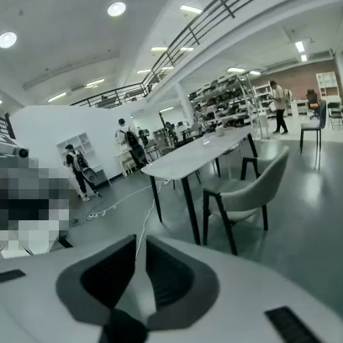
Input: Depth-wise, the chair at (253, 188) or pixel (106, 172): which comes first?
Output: chair at (253, 188)
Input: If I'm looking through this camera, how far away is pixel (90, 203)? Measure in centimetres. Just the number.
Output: 262.4
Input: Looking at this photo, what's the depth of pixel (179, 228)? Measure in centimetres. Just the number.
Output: 134.0
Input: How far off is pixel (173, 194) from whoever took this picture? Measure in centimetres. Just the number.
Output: 201.6
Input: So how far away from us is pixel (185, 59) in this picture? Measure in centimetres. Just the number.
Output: 309.1
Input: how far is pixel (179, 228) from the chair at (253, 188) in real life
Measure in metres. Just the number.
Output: 0.992
